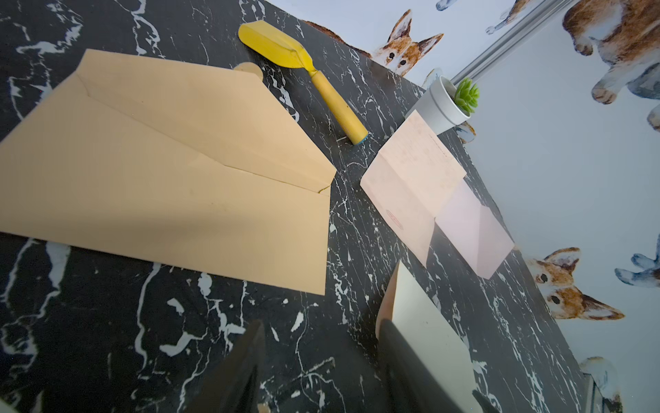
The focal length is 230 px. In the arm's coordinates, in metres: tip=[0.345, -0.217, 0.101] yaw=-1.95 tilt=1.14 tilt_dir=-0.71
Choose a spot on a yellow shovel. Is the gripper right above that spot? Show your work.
Yellow shovel: at (262, 38)
Going straight down, the gripper lands at: (247, 342)
Offset right in the image ≈ -0.043 m (measured parallel to the ground, though from here the point appears right of the landing spot)
Offset up in the image ≈ 0.291 m
Image right, in the arm's axes = (cos(yaw), sin(yaw)) = (cos(-1.95), sin(-1.95)) = (-0.370, -0.929)
Image up, in the arm's axes = (-sin(yaw), cos(yaw)) = (0.929, -0.370)
Move = offset right × image right + offset up × image up = -0.043 × (-0.370, -0.929) + 0.291 × (0.929, -0.370) = (0.286, -0.068) m
Goal = tip + move = (0.345, -0.217) + (0.286, -0.068) = (0.631, -0.285) m
Length of the move = √(0.286² + (-0.068)²) = 0.294 m
Lined up (within 0.02 m)? 0.294 ≥ 0.02, so no
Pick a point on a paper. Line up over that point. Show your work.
Paper: at (161, 164)
Going straight down, the gripper lands at: (247, 342)
Offset right in the image ≈ -0.083 m
Offset up in the image ≈ 0.104 m
Image right, in the arm's axes = (cos(yaw), sin(yaw)) = (cos(-1.95), sin(-1.95)) = (-0.370, -0.929)
Image up, in the arm's axes = (-sin(yaw), cos(yaw)) = (0.929, -0.370)
Move = offset right × image right + offset up × image up = -0.083 × (-0.370, -0.929) + 0.104 × (0.929, -0.370) = (0.127, 0.039) m
Goal = tip + move = (0.345, -0.217) + (0.127, 0.039) = (0.472, -0.178) m
Length of the move = √(0.127² + 0.039²) = 0.133 m
Already lined up (within 0.02 m)? 0.133 ≥ 0.02, so no
